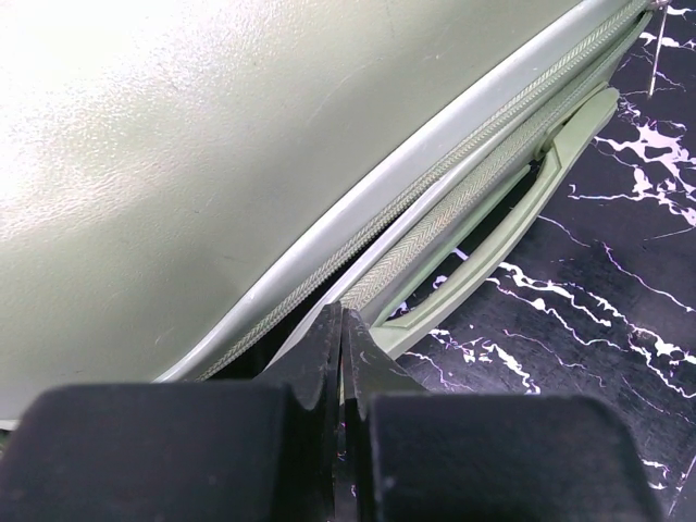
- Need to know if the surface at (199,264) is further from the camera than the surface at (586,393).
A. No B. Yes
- A
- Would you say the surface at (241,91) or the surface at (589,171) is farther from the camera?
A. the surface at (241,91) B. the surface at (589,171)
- B
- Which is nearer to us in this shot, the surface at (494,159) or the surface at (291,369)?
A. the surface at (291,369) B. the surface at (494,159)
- A
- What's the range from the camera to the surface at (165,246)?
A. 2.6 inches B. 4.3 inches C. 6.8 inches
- B
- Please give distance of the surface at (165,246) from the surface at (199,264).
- 0.4 inches
